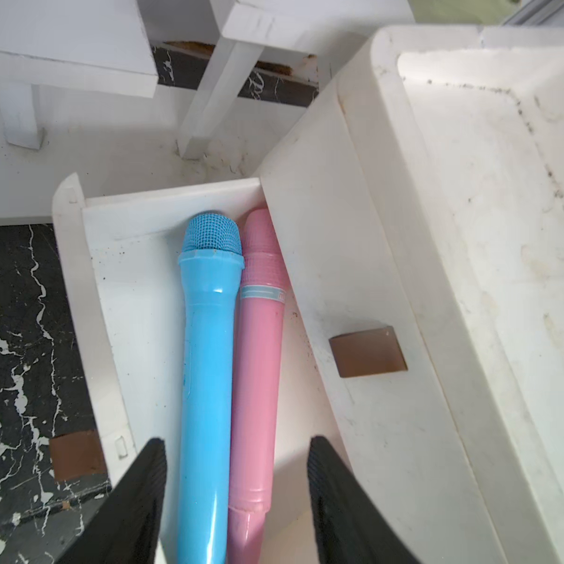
### How far is the fingertip position from the open drawer at <136, 303>?
A) 10 cm B) 26 cm C) 42 cm D) 16 cm
D

### Project the fingertip-to-pink microphone at <257, 371> vector onto the approach axis: how long is it?
A) 17 cm B) 5 cm C) 11 cm D) 7 cm
C

### Robot, how far forward along the gripper's pointing direction is the blue microphone at <206, 365> from your fingertips?
A) 27 cm B) 16 cm C) 10 cm D) 44 cm
C

### Is the pink microphone at <257, 371> on the gripper's right or left side?
A) left B) right
B

